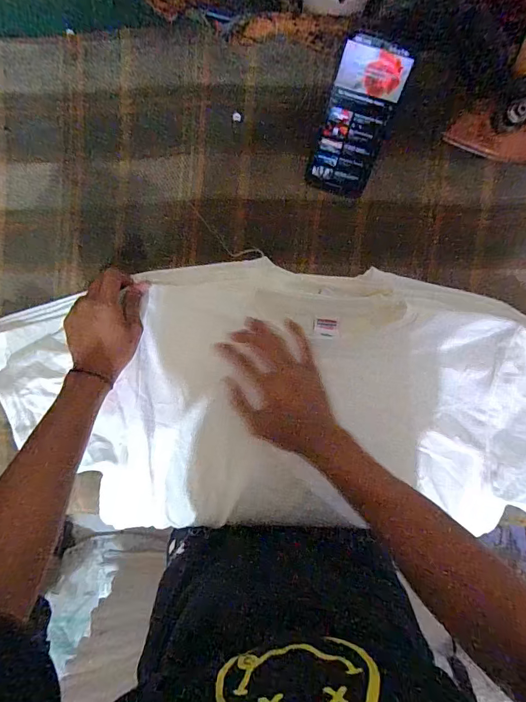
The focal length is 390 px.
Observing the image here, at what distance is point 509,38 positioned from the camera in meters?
0.45

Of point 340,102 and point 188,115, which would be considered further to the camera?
point 188,115

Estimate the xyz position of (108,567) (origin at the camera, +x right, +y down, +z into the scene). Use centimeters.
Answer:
(-54.6, 76.3, 136.6)

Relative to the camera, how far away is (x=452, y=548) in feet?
1.26

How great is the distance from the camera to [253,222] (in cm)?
53.4

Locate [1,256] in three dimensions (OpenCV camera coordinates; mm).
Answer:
(-358, -129, 531)

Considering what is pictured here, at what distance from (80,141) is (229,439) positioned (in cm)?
44.8

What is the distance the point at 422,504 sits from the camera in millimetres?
408

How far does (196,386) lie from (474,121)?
1.624 ft

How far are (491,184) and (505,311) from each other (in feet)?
0.57

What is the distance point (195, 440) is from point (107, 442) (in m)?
0.12

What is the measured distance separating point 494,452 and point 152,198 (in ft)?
1.87

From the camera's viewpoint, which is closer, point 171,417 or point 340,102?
point 340,102

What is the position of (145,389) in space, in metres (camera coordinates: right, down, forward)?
(-0.159, 0.051, 0.522)

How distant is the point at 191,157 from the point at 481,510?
2.026ft

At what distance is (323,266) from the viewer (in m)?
0.54

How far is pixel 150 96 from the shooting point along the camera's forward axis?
0.50 m

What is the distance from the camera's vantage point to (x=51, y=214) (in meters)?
0.53

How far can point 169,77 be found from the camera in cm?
49.2

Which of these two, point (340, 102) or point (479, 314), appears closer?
point (340, 102)

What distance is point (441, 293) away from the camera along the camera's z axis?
491 millimetres
